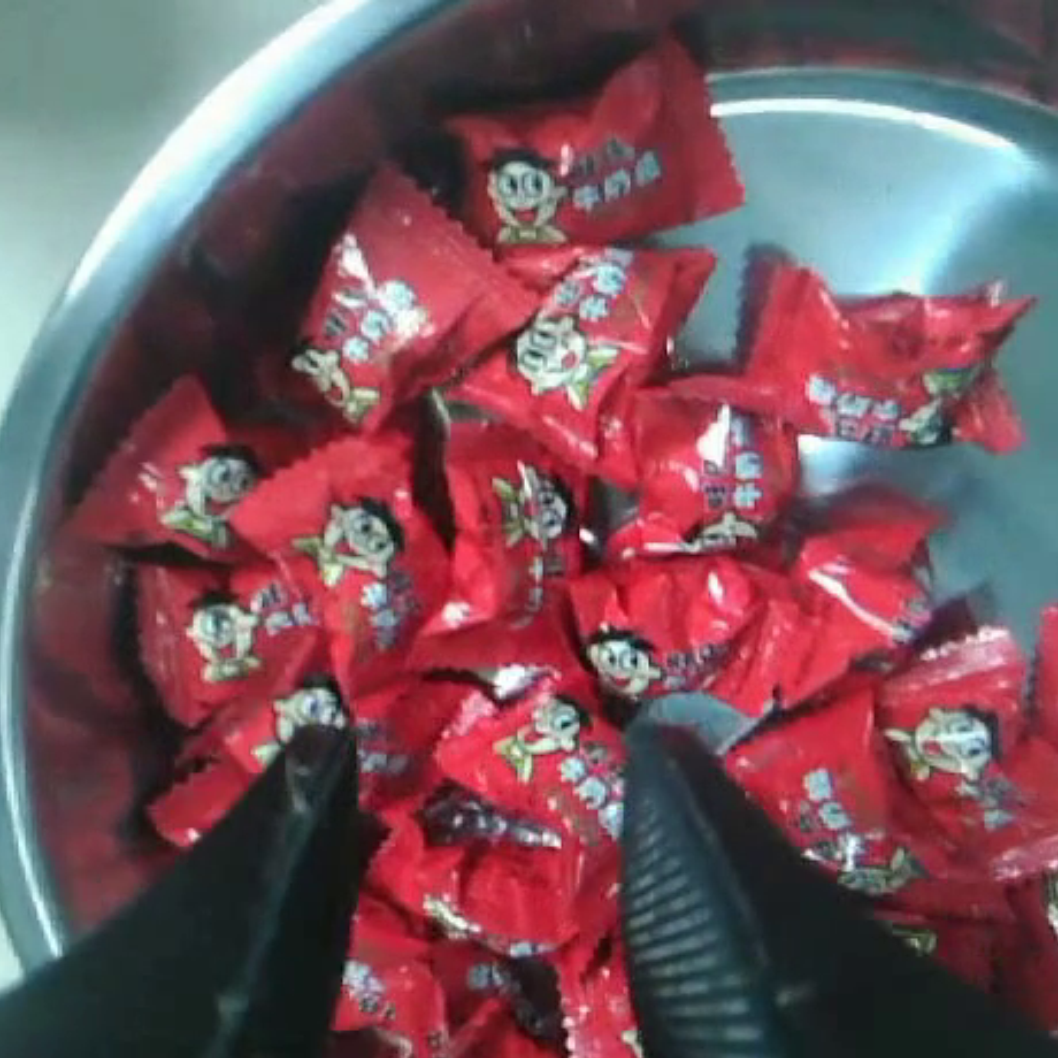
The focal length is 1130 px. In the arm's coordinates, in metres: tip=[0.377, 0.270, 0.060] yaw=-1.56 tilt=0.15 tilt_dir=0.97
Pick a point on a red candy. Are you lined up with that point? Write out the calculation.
Red candy: pixel (626, 162)
Spot straight below the gripper: (538, 625)
Gap right in the picture ≈ 0.010 m
Gap up in the picture ≈ 0.068 m
Picture right, in the arm's axes = (cos(yaw), sin(yaw)) = (cos(-1.56), sin(-1.56)) = (0.011, -1.000)
Picture up, in the arm's axes = (-sin(yaw), cos(yaw)) = (1.000, 0.011)
Move = gap right · picture right + gap up · picture up = 0.010 · (0.011, -1.000) + 0.068 · (1.000, 0.011) = (0.068, -0.009) m
Goal = tip + move = (0.377, 0.270) + (0.068, -0.009) = (0.445, 0.261) m
Length of the move = √(0.068² + (-0.009)²) = 0.069 m
Lined up (within 0.02 m)? 0.069 ≥ 0.02, so no
